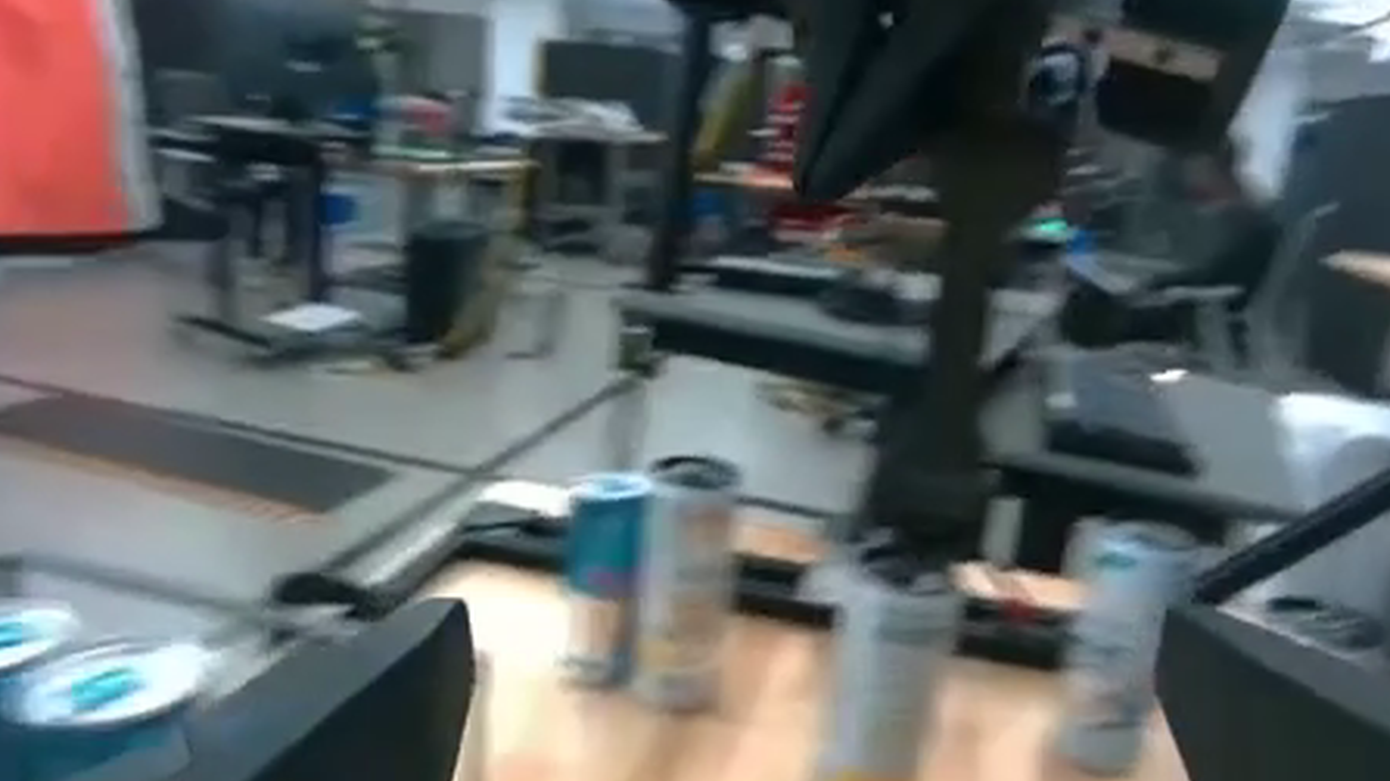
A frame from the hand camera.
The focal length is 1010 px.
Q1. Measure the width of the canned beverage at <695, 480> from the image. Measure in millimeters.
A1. Approximately 56 mm

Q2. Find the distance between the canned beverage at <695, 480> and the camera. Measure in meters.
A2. Approximately 0.608 m

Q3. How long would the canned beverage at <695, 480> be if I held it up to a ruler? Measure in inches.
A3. Approximately 6.4 in

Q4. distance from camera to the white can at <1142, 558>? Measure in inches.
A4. Approximately 22.9 in

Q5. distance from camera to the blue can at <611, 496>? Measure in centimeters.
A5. Approximately 62.1 cm

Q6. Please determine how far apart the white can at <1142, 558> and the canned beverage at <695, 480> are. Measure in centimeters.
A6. Approximately 26.5 cm

